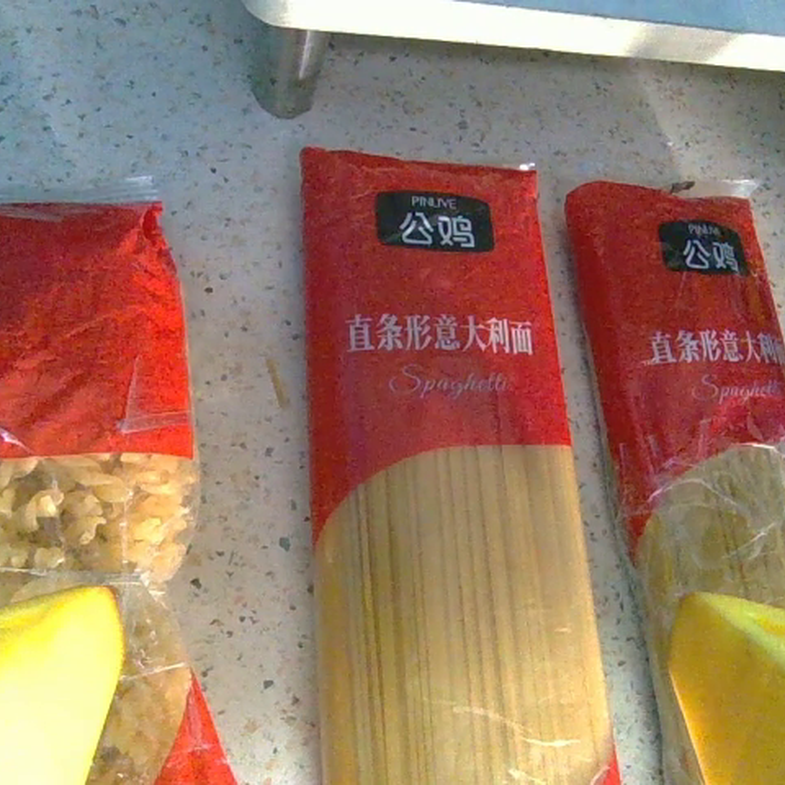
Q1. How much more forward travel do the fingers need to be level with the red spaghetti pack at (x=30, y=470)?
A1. About 4.8 cm, forward only.

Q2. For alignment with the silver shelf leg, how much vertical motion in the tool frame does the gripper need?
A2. Target offset 7.7 cm up.

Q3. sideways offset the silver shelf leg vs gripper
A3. Looks like 3.5 cm left.

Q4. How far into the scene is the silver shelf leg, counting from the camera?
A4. Depth: 20.9 cm.

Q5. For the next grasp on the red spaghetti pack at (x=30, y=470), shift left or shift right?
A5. Left, that's it.

